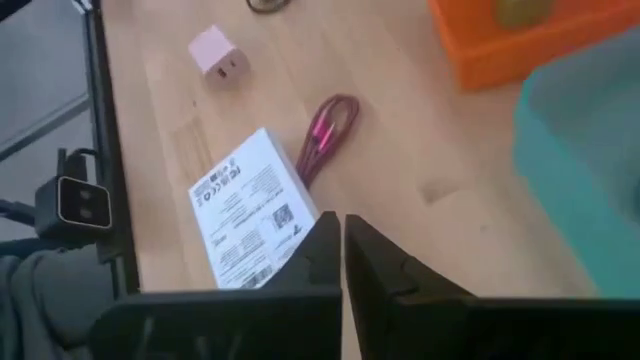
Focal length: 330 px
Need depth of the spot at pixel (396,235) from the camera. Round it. 22 centimetres
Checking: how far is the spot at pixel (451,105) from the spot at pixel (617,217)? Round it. 13 centimetres
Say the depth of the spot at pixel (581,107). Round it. 21 centimetres
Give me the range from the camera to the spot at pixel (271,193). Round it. 23 centimetres
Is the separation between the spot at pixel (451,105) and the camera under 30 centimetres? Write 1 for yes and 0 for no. 1
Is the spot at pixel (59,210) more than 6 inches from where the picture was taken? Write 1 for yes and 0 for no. 1
